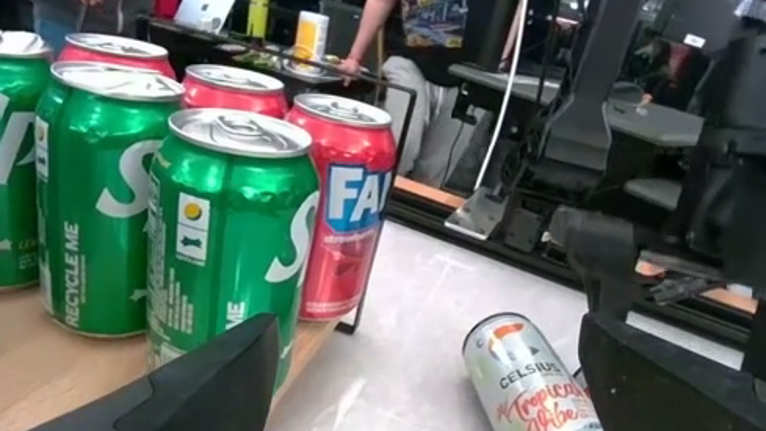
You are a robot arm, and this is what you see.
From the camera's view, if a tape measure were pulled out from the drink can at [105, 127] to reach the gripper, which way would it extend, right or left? right
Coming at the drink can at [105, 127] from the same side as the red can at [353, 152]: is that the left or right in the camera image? right
